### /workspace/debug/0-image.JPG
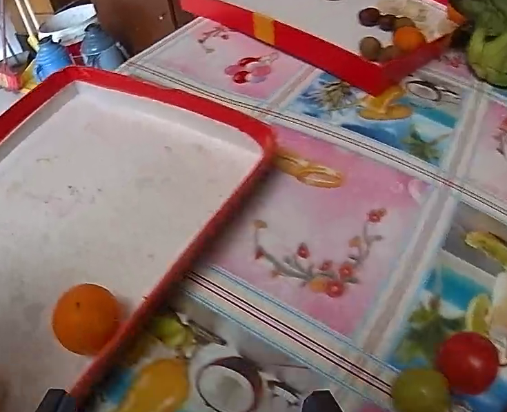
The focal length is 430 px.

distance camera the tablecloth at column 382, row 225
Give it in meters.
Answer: about 0.250 meters
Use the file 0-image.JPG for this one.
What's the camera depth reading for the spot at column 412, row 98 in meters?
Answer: about 0.338 meters
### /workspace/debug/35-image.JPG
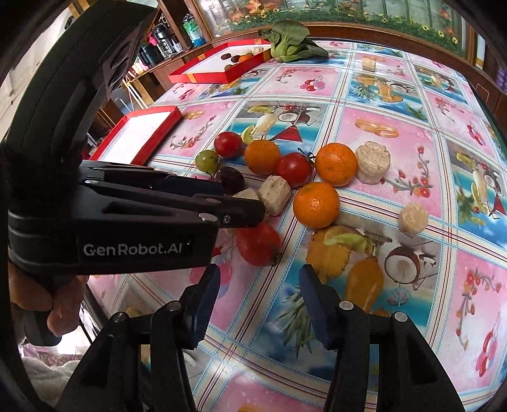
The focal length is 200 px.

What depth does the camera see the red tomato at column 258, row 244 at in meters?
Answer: about 0.129 meters
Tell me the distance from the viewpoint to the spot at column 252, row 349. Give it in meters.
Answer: about 0.117 meters
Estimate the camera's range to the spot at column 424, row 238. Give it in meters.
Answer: about 0.117 meters
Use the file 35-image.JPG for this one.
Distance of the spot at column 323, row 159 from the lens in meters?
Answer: about 0.144 meters
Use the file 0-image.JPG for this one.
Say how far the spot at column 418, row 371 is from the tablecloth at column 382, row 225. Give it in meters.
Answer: about 0.099 meters
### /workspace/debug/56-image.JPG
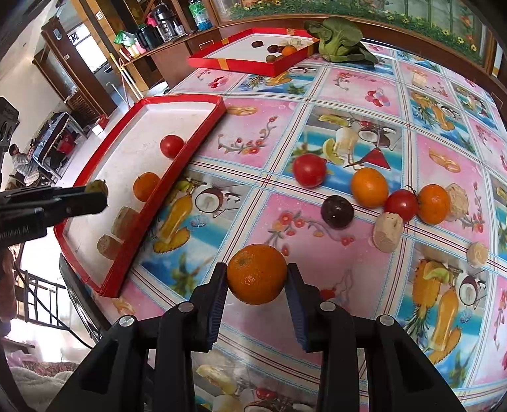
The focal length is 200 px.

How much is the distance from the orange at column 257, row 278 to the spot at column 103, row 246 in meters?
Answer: about 0.186 meters
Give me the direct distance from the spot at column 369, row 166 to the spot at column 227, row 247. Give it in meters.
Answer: about 0.163 meters
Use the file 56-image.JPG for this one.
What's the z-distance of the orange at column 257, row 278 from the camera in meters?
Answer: about 0.099 meters
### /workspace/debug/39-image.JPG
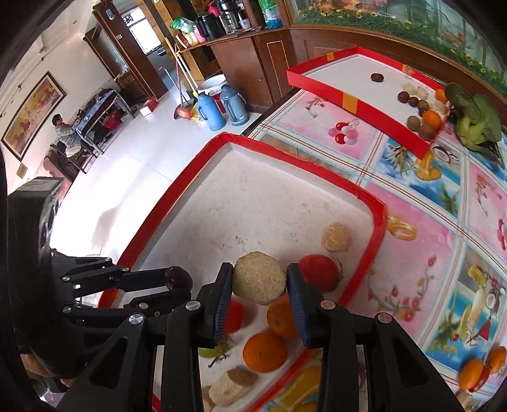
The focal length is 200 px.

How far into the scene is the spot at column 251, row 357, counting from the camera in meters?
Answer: about 0.119 meters
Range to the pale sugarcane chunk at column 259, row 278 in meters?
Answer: about 0.109 meters
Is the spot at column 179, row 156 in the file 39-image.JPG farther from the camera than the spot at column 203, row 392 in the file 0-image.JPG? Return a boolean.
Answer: true
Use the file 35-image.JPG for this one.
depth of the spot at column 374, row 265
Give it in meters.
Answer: about 0.123 meters
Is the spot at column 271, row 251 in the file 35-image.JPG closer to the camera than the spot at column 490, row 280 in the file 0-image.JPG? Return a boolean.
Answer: true
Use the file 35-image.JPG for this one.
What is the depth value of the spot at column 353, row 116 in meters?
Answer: about 0.194 meters
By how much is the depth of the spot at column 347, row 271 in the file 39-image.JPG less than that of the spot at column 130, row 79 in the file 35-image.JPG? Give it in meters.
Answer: 1.120 meters
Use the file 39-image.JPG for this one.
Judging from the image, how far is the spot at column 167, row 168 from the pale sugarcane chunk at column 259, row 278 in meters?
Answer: about 1.679 meters
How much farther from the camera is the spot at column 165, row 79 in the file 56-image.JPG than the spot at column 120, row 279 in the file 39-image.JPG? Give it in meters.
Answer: 1.252 meters
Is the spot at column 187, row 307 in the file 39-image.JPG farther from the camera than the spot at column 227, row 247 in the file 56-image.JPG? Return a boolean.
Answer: false
